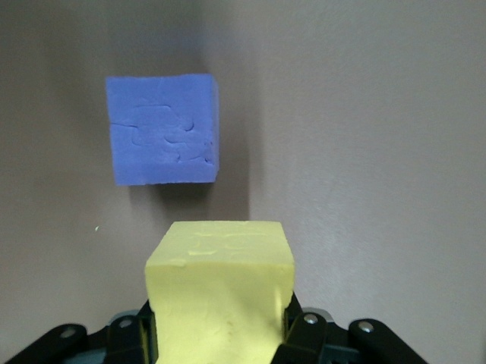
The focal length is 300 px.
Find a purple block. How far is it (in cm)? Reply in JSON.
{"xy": [164, 123], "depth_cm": 16.5}
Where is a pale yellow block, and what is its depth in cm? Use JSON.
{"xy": [220, 276], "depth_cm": 11.8}
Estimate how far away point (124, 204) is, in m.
0.23
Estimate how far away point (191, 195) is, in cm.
23.2
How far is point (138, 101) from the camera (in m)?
0.16
